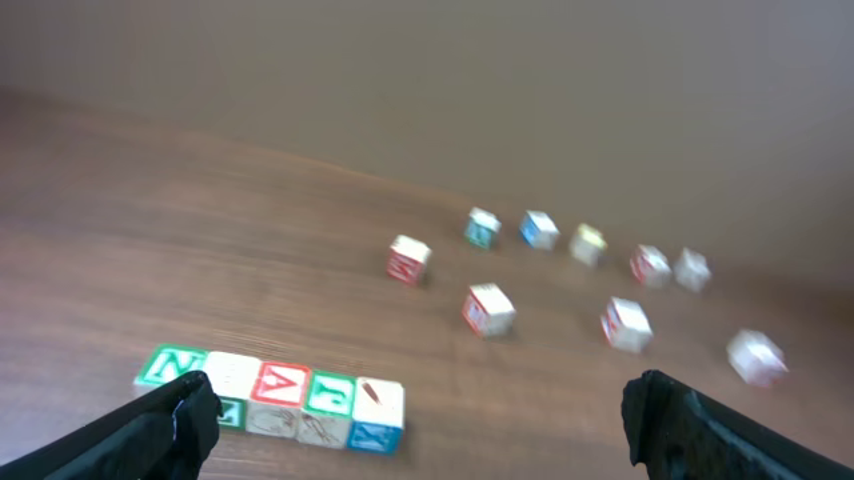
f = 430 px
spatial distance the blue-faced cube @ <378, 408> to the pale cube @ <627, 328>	10.6 in
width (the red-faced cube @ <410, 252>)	1.3 in
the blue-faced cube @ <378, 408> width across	1.2 in
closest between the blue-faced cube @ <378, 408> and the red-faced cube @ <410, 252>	the blue-faced cube
